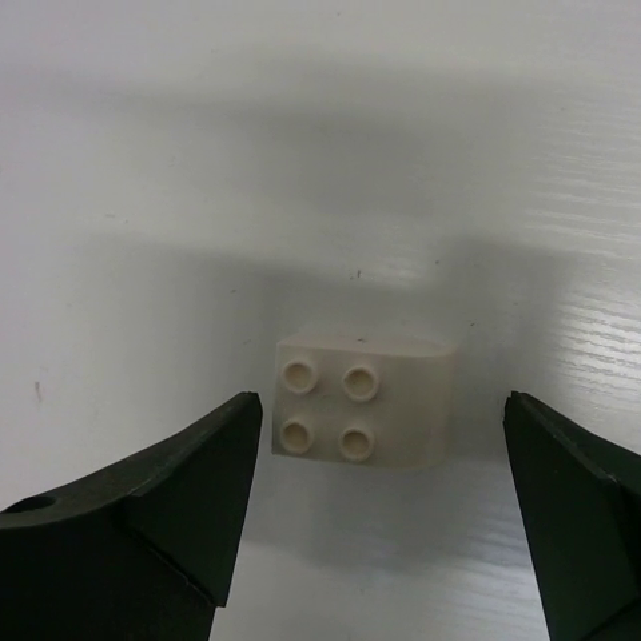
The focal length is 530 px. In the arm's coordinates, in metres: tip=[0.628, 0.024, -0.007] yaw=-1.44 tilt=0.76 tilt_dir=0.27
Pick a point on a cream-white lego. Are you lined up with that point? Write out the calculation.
Cream-white lego: at (362, 398)
Going straight down, the gripper lands at: (381, 403)
Error right in the image ≈ -0.002 m
Error up in the image ≈ 0.005 m
Image right, in the arm's axes = (cos(yaw), sin(yaw)) = (cos(-1.44), sin(-1.44)) = (0.130, -0.991)
Image up, in the arm's axes = (-sin(yaw), cos(yaw)) = (0.991, 0.130)
Move = error right × image right + error up × image up = -0.002 × (0.130, -0.991) + 0.005 × (0.991, 0.130) = (0.005, 0.003) m
New position = tip + move = (0.628, 0.024) + (0.005, 0.003) = (0.633, 0.027) m
Distance to move = √(0.005² + 0.003²) = 0.006 m
Lined up (within 0.02 m)? 0.006 < 0.02, so yes
